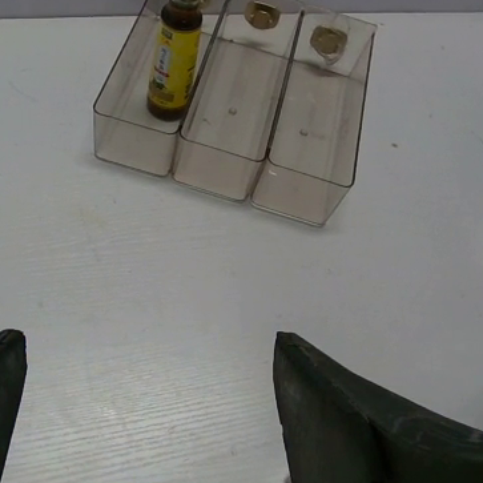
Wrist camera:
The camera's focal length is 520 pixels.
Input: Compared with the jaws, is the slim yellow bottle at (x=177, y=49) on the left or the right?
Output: The answer is right.
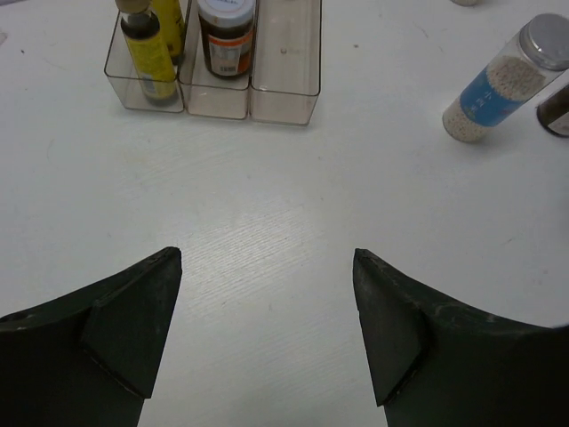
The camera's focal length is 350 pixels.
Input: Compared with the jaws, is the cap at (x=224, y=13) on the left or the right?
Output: The answer is left.
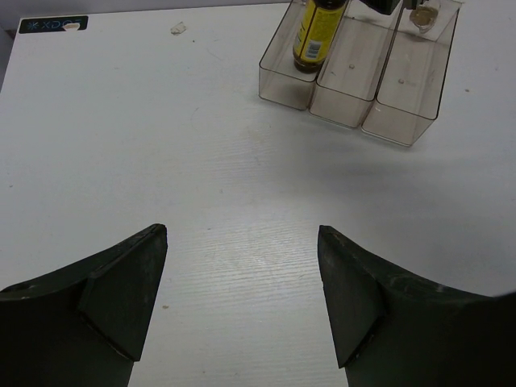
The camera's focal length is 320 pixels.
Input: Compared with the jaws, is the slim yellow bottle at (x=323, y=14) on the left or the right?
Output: The answer is right.
